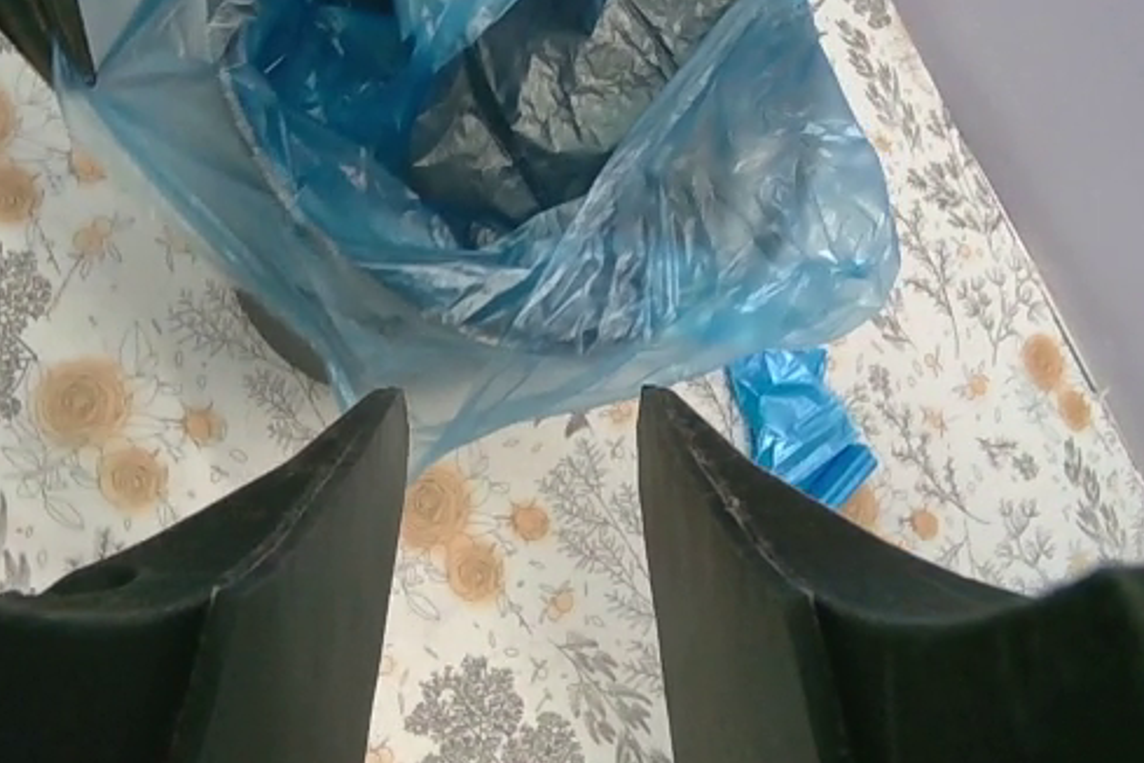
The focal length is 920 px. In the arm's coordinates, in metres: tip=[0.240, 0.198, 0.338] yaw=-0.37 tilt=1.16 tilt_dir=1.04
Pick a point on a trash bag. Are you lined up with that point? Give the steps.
Trash bag: at (459, 55)
Going straight down, the gripper lands at: (294, 492)
Gap right in the picture ≈ 0.015 m
Gap up in the picture ≈ 0.117 m
Picture right, in the arm's axes = (cos(yaw), sin(yaw)) = (cos(-0.37), sin(-0.37)) = (0.932, -0.362)
Picture up, in the arm's axes = (-sin(yaw), cos(yaw)) = (0.362, 0.932)
Move = gap right * picture right + gap up * picture up = 0.015 * (0.932, -0.362) + 0.117 * (0.362, 0.932) = (0.056, 0.104) m
Target = tip + move = (0.240, 0.198) + (0.056, 0.104) = (0.296, 0.302) m
Distance to move = sqrt(0.056^2 + 0.104^2) = 0.118 m
Lined up (within 0.02 m)? 0.118 >= 0.02, so no
